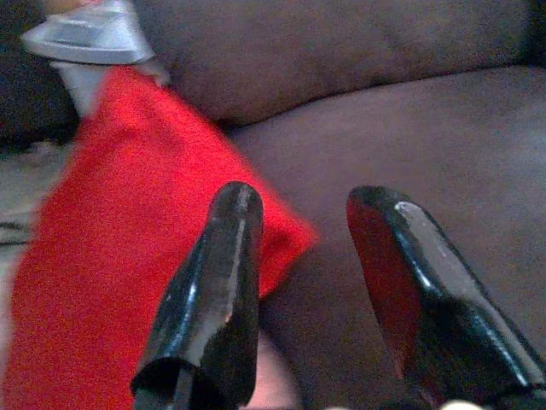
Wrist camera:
The spot at pixel 414,190 further away than the spot at pixel 426,25?
[a] No
[b] Yes
-> a
distance from the spot at pixel 403,79 to the spot at pixel 426,25?
[a] 0.124 meters
[b] 0.075 meters
-> b
The spot at pixel 343,390 is it farther from camera than the spot at pixel 514,158?
[a] No
[b] Yes
-> a
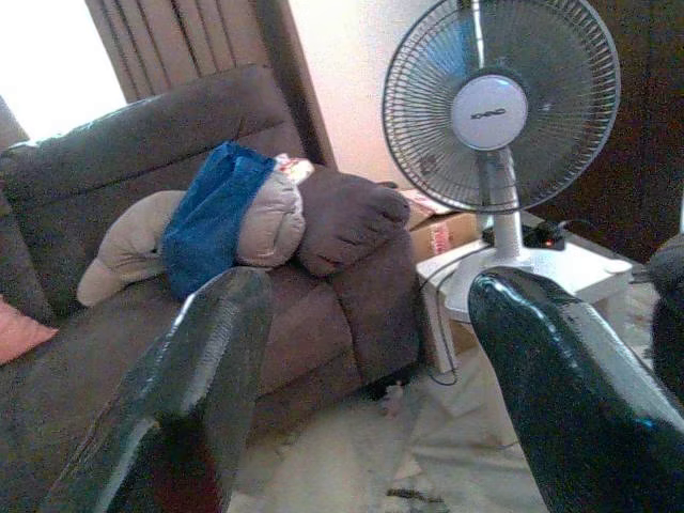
The spot at pixel 476,166 further away than the spot at pixel 221,260?
[a] No
[b] Yes
-> a
distance from the spot at pixel 480,415 to the spot at pixel 561,439?
[a] 2.273 meters
[b] 1.084 meters
[c] 9.994 meters
[d] 4.766 meters
-> b
The spot at pixel 561,439 is it farther from camera than the spot at pixel 139,42?
[a] No
[b] Yes
-> a
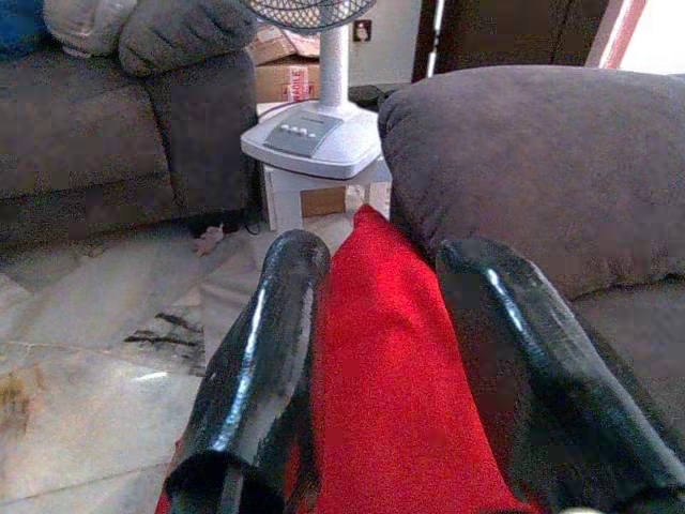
The spot at pixel 111,260 further away than the spot at pixel 661,97?
[a] Yes
[b] No
-> a
distance from the spot at pixel 595,38 to the spot at pixel 111,260?
[a] 2.524 meters
[b] 0.322 meters
[c] 1.270 meters
[d] 0.639 meters
-> c
The spot at pixel 560,222 is it farther from camera than the spot at pixel 18,395?
[a] No
[b] Yes
-> a
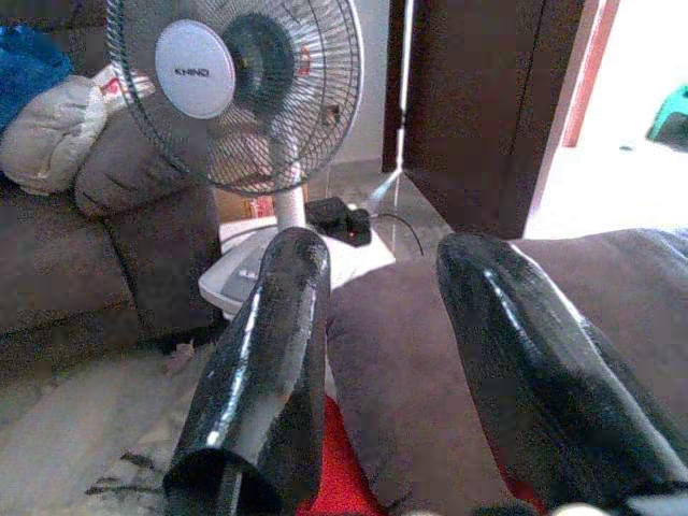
The spot at pixel 52,80 further away than the spot at pixel 210,24?
[a] Yes
[b] No
-> a
distance from the spot at pixel 357,476 to the spot at pixel 670,332?
[a] 0.215 meters
[b] 0.346 meters
[c] 0.558 meters
-> b
The spot at pixel 670,332 is it farther from camera than the spot at pixel 541,496?
[a] Yes
[b] No
-> a
